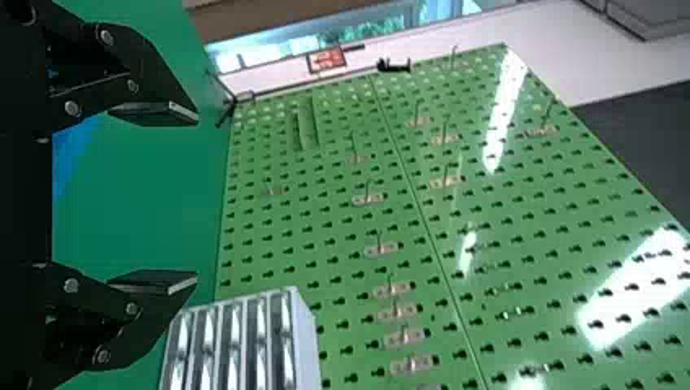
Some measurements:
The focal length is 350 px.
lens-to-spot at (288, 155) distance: 104.2 cm.
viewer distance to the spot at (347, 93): 119.8 cm.
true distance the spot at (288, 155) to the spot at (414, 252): 48.6 cm.
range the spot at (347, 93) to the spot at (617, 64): 98.3 cm.
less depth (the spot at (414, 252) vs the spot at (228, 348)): The spot at (228, 348).
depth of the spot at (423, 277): 73.1 cm.
